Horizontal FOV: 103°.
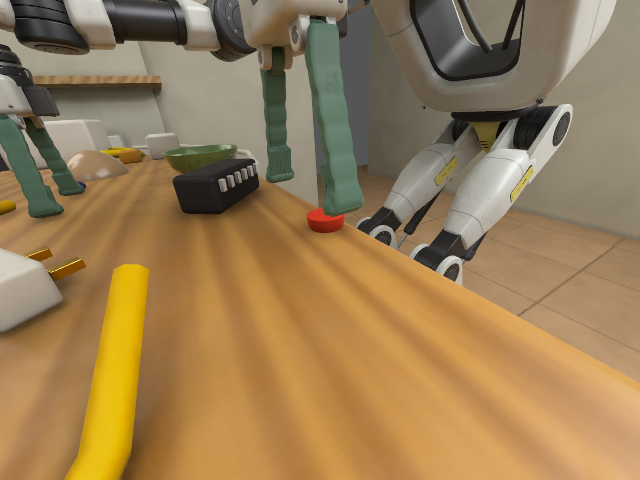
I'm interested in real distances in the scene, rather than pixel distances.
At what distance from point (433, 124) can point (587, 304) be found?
6.638 feet

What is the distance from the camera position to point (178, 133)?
5.600 ft

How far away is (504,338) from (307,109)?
2.245 metres

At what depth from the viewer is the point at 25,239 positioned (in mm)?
292

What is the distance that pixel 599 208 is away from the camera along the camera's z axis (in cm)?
168.5

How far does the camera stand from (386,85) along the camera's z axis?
2924 mm

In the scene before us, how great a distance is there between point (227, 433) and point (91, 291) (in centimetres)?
16.8

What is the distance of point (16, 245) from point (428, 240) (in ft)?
5.938

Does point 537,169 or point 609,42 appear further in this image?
point 609,42

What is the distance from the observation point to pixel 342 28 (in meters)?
0.204

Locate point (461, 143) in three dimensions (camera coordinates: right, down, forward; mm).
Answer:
(397, -270, 716)

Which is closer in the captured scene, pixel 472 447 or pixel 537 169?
pixel 472 447

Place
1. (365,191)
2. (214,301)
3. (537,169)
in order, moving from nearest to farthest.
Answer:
(214,301) < (537,169) < (365,191)

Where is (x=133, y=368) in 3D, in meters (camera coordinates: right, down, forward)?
(-0.076, 0.053, 0.105)

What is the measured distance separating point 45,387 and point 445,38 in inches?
34.29

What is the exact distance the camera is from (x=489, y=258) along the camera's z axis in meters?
1.498

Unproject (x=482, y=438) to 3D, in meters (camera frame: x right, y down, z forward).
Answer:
(0.060, 0.073, 0.094)

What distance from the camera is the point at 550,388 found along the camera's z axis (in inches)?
4.30

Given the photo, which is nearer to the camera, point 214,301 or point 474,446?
point 474,446

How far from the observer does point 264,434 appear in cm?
10.0

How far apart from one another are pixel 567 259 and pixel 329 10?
6.256 ft

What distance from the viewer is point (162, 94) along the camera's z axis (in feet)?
5.226

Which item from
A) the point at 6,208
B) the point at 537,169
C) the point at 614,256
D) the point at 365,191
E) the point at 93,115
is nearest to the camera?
the point at 6,208
